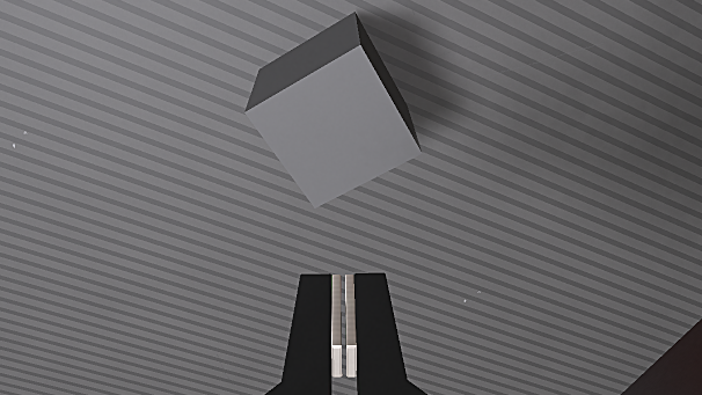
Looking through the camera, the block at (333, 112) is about 20.4 centimeters away.
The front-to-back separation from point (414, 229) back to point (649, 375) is 133.2 centimeters.
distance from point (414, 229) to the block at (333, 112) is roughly 11.0 centimeters
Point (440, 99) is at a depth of 25.5 centimeters.
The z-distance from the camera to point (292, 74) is 20.8 centimeters.
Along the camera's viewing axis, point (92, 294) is 31.0 centimeters out.
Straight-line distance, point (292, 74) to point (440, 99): 7.9 centimeters.
